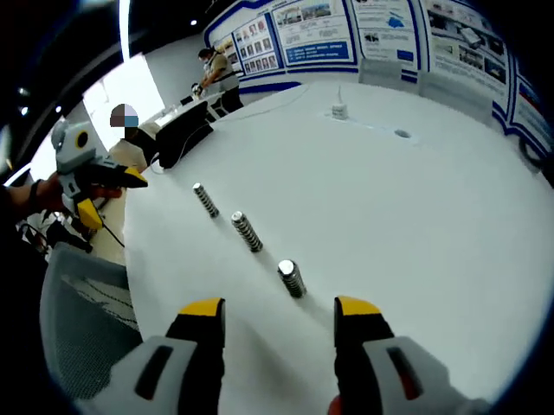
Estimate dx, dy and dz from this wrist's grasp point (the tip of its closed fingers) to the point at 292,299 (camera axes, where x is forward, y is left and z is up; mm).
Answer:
(37, -7, -21)

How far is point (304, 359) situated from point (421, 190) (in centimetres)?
26.0

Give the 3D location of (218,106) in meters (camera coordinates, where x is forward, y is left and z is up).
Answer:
(1.887, 0.770, 1.337)

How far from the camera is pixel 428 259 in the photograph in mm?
145

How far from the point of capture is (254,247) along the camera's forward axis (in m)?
0.205

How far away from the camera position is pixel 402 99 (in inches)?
19.50

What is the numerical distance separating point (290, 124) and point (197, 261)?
0.404m

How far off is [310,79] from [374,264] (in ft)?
8.970

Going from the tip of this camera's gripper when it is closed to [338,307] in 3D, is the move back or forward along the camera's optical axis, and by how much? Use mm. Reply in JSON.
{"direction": "back", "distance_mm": 37}

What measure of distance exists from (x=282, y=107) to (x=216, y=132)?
24.9 cm

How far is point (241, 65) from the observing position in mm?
2600

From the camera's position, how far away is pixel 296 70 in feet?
6.734

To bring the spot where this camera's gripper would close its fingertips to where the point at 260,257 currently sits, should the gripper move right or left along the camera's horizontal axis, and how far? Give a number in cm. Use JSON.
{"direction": "left", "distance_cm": 2.7}

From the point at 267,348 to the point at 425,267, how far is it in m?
0.178

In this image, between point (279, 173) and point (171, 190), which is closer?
point (279, 173)

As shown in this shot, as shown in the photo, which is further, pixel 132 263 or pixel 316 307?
pixel 132 263

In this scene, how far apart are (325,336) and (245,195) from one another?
0.225 m

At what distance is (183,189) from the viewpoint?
35.4cm

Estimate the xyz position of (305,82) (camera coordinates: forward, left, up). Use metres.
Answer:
(2.137, -0.359, 1.924)

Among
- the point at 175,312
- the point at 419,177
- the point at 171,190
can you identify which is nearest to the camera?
the point at 175,312

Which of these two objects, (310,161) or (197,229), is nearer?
(197,229)

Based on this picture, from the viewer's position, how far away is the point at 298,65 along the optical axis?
195.7cm

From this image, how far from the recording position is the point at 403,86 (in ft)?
4.037

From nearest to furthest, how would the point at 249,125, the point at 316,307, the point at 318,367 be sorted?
1. the point at 318,367
2. the point at 316,307
3. the point at 249,125

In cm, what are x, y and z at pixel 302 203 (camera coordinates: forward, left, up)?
(24.3, -2.9, 1.4)

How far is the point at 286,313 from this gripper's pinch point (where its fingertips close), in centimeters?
4.3

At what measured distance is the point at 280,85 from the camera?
2.476 metres
